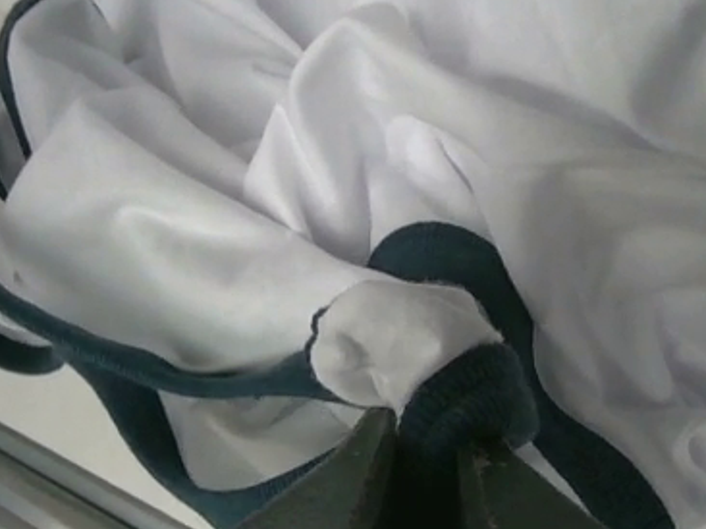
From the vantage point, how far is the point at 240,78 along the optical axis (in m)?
0.235

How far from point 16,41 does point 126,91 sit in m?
0.044

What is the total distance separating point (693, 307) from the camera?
0.513 feet

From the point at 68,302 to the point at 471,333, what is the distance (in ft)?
0.435

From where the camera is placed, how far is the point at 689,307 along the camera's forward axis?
0.157m

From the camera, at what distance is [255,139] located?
22.4 cm

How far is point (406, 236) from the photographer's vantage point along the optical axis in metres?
0.180

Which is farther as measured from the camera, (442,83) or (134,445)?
(134,445)

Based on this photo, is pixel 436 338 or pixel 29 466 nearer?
pixel 436 338

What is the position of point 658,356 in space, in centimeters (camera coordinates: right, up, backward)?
(7.3, -2.2, -17.2)

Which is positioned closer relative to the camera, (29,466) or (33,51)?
(33,51)

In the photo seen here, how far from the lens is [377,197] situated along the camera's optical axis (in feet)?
0.626

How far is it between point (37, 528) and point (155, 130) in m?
0.248

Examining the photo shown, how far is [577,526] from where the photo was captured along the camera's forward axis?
0.258 feet

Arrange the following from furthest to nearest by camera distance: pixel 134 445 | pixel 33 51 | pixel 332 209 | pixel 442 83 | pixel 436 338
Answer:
pixel 33 51 → pixel 134 445 → pixel 332 209 → pixel 442 83 → pixel 436 338

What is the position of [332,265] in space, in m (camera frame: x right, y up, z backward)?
(-0.004, 0.000, -0.188)

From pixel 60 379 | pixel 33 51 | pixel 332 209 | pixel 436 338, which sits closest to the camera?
pixel 436 338

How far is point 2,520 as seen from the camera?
1.286ft

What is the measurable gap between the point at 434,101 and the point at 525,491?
0.087 metres

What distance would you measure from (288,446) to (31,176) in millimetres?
103

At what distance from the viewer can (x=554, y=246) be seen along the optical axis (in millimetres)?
155

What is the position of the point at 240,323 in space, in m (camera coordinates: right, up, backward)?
(-0.028, -0.015, -0.198)

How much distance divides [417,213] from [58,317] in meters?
0.103
